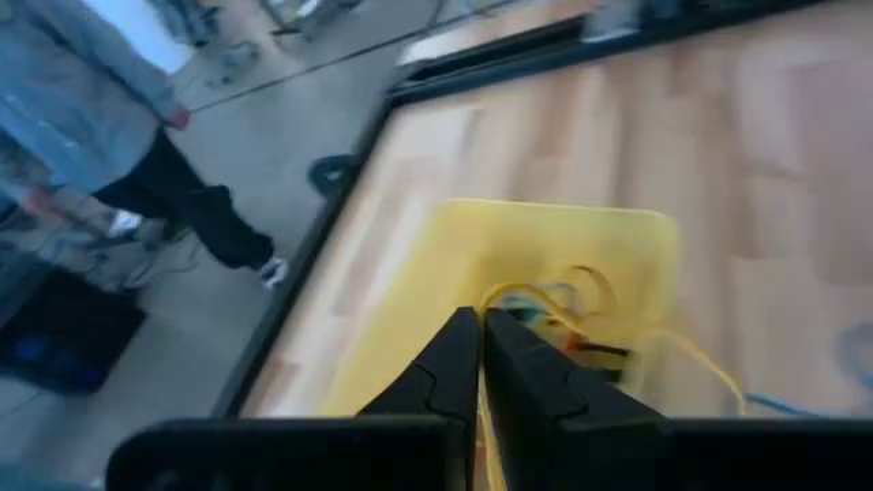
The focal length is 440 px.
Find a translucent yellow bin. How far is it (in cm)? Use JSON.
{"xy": [493, 243], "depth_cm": 39.2}
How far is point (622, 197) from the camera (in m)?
0.371
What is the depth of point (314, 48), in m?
3.633
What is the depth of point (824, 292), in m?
0.262
